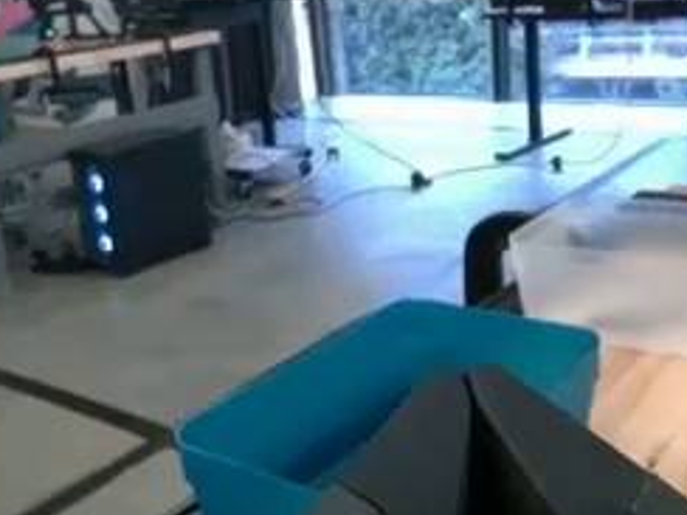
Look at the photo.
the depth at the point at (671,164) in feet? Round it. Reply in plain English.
The distance between the lens and the point at (671,164) is 11 feet.
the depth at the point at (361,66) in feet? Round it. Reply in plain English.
The distance between the lens and the point at (361,66) is 17 feet.
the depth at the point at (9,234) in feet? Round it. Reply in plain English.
The distance between the lens and the point at (9,234) is 11 feet.
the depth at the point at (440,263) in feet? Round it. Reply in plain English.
The distance between the lens and the point at (440,263) is 10 feet.
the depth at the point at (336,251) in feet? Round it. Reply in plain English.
The distance between the lens and the point at (336,251) is 11 feet.
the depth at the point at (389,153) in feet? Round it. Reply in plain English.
The distance between the lens and the point at (389,153) is 15 feet.
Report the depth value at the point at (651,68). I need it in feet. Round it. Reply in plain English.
From where the picture was taken, the point at (651,68) is about 14 feet away.
